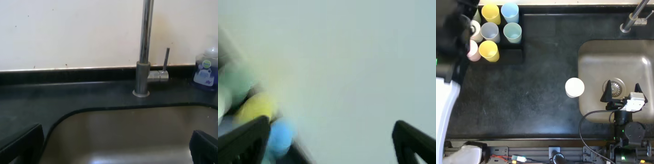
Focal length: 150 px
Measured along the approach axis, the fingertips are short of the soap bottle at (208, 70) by 35 centimetres.
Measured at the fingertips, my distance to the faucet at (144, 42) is 31 centimetres.
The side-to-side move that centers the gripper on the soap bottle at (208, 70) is 26 centimetres right.
